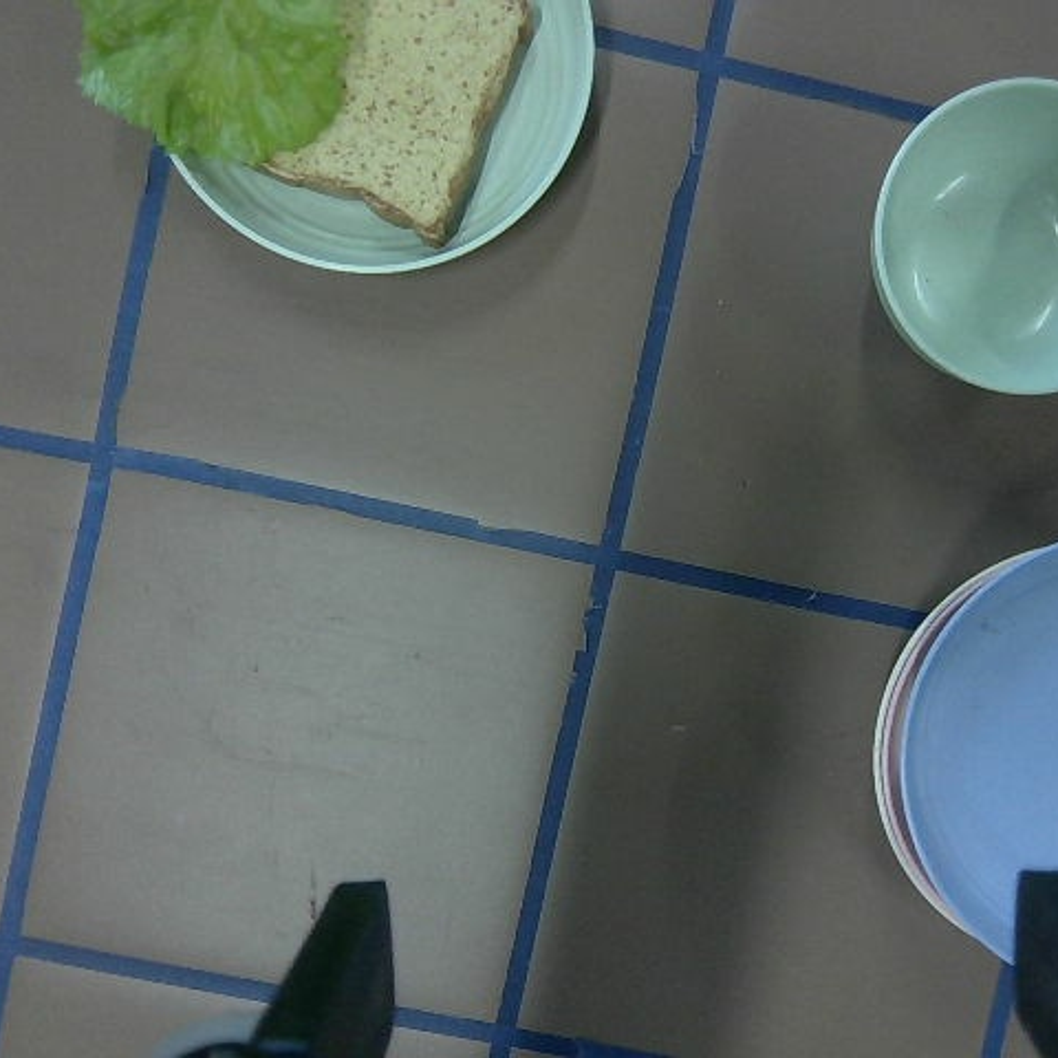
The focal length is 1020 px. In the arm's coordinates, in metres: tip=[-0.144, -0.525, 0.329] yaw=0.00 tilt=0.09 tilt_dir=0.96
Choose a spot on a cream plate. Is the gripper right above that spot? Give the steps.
Cream plate: pixel (305, 225)
Spot straight below the gripper: (609, 628)
Gap right in the picture ≈ -0.138 m
Gap up in the picture ≈ 0.189 m
Picture right, in the arm's axes = (cos(yaw), sin(yaw)) = (cos(0.00), sin(0.00)) = (1.000, 0.000)
Picture up, in the arm's axes = (-sin(yaw), cos(yaw)) = (0.000, 1.000)
Move = gap right * picture right + gap up * picture up = -0.138 * (1.000, 0.000) + 0.189 * (0.000, 1.000) = (-0.138, 0.189) m
Target = tip + move = (-0.144, -0.525) + (-0.138, 0.189) = (-0.282, -0.336) m
Length of the move = sqrt((-0.138)^2 + 0.189^2) = 0.234 m
Lined up (within 0.02 m)? 0.234 >= 0.02, so no
